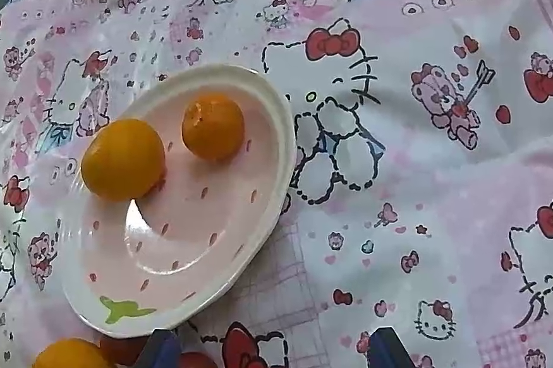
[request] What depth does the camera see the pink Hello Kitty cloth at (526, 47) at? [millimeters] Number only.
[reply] 170
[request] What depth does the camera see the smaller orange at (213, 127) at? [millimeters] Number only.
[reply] 230
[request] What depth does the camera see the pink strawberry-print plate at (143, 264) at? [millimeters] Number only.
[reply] 254
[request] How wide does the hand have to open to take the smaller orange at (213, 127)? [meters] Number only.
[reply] 0.040
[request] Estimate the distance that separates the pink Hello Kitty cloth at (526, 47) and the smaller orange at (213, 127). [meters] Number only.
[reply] 0.196
